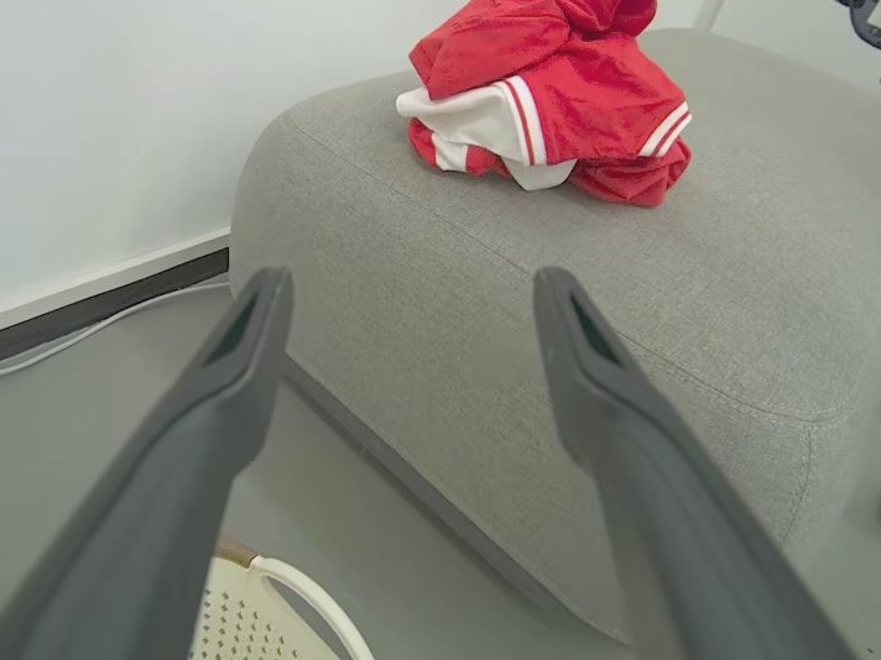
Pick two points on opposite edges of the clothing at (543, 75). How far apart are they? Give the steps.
True size ≈ 19.9 cm
Opposite edges: (410, 57), (684, 96)
Apparent size = √((684 − 410)² + (96 − 57)²) = 277 px
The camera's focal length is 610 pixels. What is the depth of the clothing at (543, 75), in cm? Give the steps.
Depth = focal length × true size / apparent size = 610 × 19.9 / 277 = 43.8 cm
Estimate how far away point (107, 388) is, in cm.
60.9
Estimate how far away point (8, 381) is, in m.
0.586
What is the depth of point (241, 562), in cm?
37.4
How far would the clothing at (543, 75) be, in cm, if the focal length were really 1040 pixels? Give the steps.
Depth = focal length × true size / apparent size = 1040 × 19.9 / 277 = 74.7 cm
